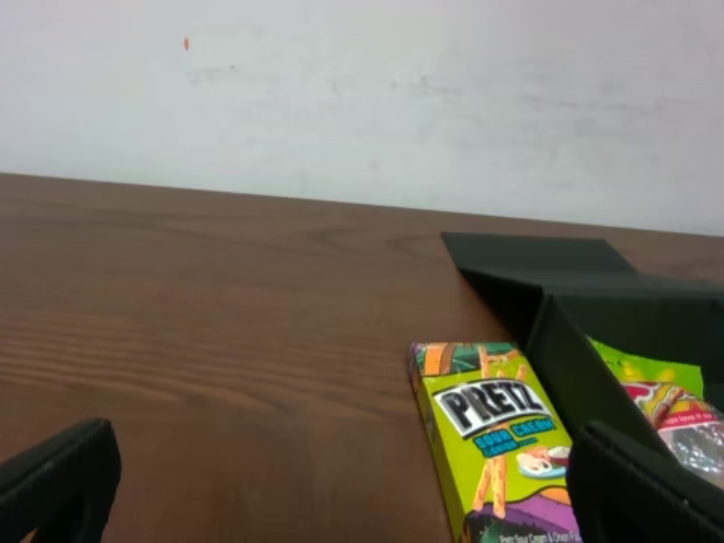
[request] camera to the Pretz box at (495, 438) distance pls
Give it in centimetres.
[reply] The camera is 27.6 centimetres from the Pretz box at (495, 438).
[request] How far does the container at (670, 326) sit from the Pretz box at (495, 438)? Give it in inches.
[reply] My estimate is 6.6 inches.
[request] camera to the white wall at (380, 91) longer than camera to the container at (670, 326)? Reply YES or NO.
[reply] YES.
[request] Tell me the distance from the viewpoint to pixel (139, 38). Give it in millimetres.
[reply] Roughly 544 millimetres.
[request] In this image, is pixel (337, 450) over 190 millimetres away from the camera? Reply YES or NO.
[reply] YES.
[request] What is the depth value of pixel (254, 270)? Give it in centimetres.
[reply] Estimated at 46.6 centimetres.
